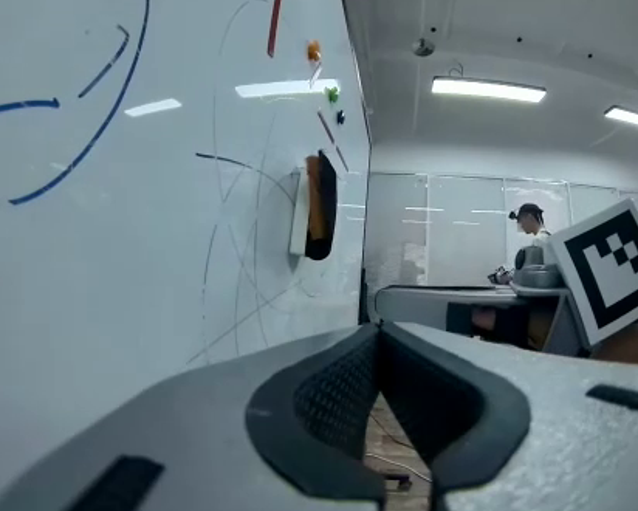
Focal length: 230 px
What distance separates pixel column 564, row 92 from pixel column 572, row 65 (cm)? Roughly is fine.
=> About 41 cm
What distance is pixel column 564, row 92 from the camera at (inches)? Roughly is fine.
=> About 61 in
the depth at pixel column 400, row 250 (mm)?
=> About 2946 mm
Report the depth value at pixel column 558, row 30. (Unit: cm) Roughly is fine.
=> About 95 cm
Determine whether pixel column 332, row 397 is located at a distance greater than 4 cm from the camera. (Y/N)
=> Y
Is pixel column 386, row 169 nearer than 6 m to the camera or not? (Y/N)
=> Y
